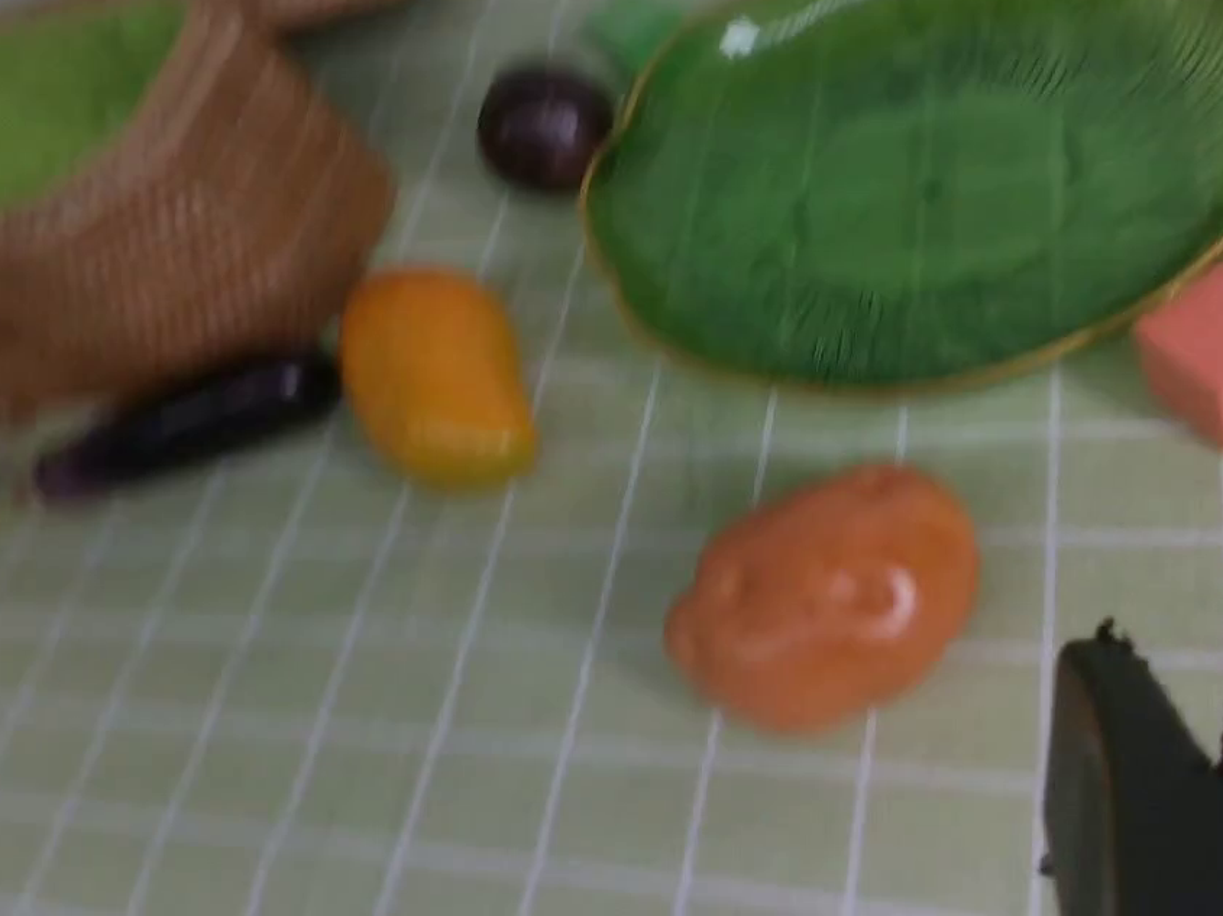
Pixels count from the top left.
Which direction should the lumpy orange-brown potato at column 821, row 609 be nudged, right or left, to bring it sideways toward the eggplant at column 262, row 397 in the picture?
left
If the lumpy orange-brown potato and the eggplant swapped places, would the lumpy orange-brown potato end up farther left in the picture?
yes
